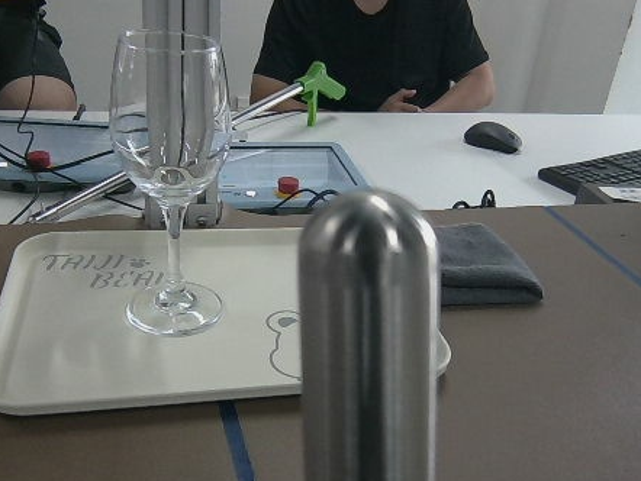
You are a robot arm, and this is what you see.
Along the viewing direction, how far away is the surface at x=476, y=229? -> about 65 cm
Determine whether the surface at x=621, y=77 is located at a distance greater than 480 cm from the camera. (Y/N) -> N
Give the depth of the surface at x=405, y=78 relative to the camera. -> about 159 cm
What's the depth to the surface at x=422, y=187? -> about 107 cm
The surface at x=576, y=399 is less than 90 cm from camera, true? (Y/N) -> Y
